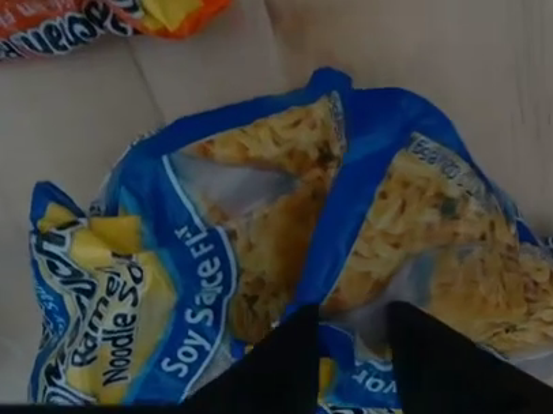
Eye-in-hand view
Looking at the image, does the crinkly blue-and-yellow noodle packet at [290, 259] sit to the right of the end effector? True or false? false
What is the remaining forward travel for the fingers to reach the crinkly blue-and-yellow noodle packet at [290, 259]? about 20 mm
